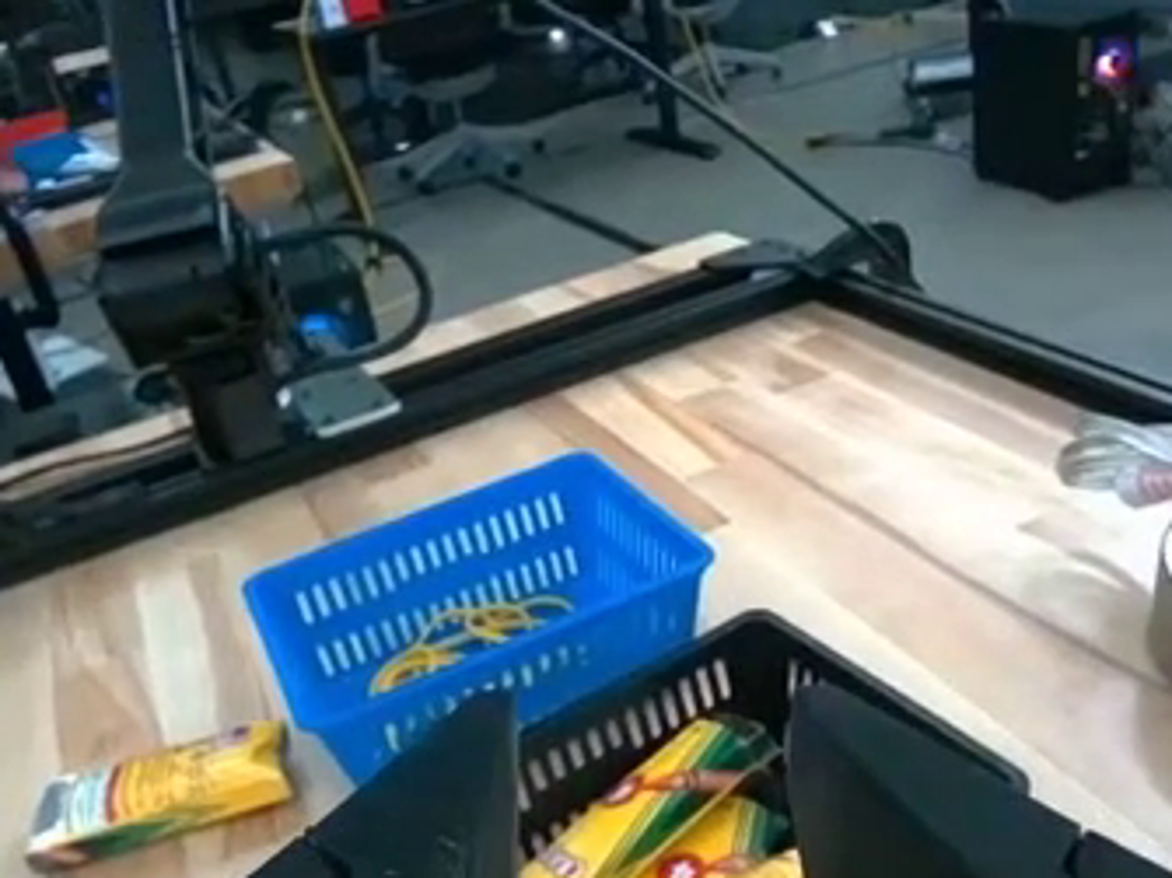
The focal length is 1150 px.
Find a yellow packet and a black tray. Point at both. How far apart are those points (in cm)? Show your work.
Yellow packet: at (110, 809), depth ≈ 40.3 cm
Black tray: at (750, 666), depth ≈ 36.7 cm
Difference across the image ≈ 22.7 cm
Depth difference = 40.3 - 36.7 = 3.6 cm
Straight-line distance = √(difference across the image² + depth difference²) = √(22.7² + 3.6²) = 23.0 cm
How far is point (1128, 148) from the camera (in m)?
3.173
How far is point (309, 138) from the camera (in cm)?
377.5
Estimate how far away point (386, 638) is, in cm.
47.1
